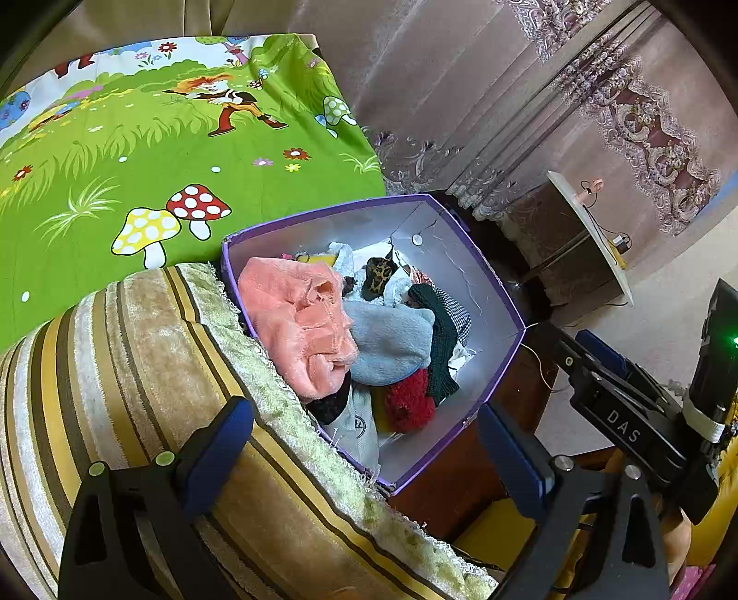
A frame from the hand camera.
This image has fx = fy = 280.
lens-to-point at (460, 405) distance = 11 in.
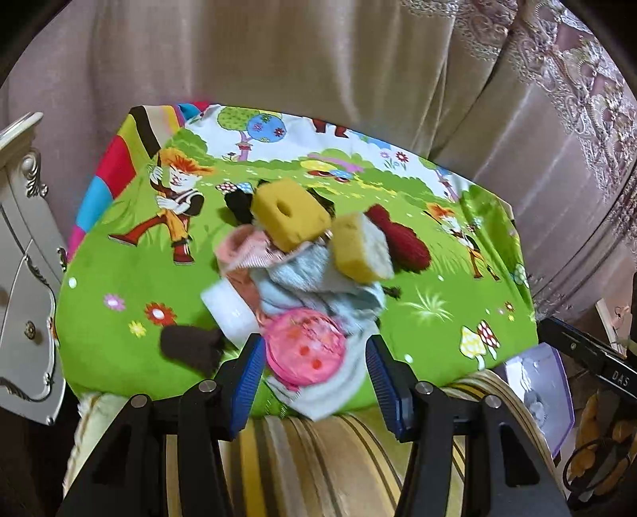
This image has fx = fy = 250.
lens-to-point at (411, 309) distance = 12 in.
